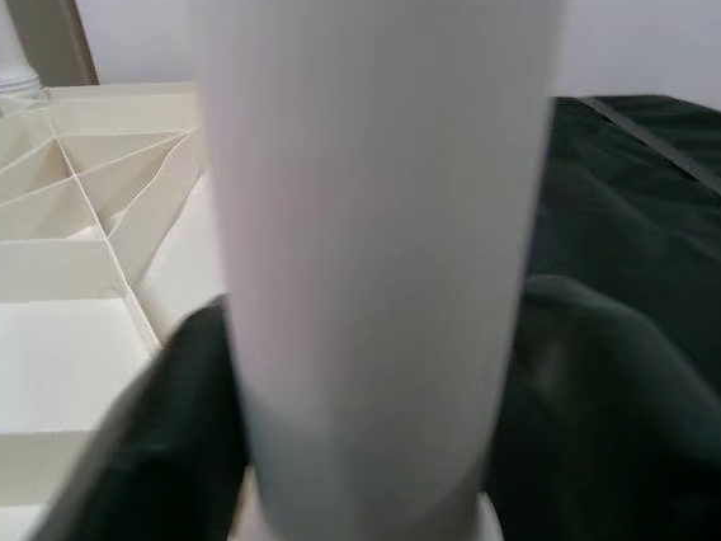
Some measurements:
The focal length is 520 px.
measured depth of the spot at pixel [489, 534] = 8.2 centimetres.
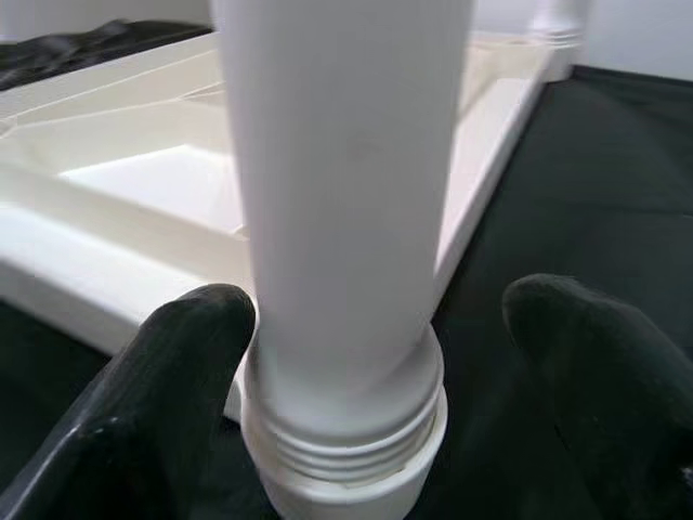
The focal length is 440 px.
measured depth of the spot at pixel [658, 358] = 6.4 centimetres.
